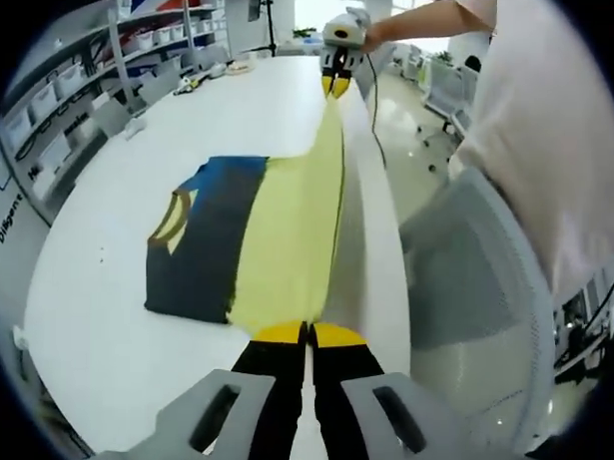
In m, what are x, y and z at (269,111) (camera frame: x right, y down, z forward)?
(-0.124, -0.385, 0.605)

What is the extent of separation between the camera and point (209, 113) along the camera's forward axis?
64.0 centimetres

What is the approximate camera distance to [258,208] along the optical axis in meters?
0.36

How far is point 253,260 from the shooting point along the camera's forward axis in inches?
12.03

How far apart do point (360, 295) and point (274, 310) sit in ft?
0.39

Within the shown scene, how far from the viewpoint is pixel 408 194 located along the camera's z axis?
5.108 ft

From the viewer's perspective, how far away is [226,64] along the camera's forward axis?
1.15m

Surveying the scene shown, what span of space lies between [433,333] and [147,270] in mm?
463

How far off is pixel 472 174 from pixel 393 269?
7.29 inches

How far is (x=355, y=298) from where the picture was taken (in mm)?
273

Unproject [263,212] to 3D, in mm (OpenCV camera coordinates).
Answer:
(-75, -31, 358)

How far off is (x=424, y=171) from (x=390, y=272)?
1837 millimetres

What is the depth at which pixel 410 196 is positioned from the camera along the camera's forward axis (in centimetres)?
154.7

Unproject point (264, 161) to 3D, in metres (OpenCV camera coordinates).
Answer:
(-0.090, -0.144, 0.422)

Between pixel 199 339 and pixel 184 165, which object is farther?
pixel 184 165

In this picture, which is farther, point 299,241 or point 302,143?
point 302,143

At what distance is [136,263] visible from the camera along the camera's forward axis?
0.30 meters

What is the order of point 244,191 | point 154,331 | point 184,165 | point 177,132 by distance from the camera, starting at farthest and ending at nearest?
point 177,132, point 184,165, point 244,191, point 154,331

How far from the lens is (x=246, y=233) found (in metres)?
0.33

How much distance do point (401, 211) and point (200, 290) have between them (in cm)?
148.6

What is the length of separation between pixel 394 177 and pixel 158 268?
1.78 meters

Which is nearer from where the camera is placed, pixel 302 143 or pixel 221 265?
pixel 221 265

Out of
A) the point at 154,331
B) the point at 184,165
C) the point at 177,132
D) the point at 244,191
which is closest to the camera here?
the point at 154,331
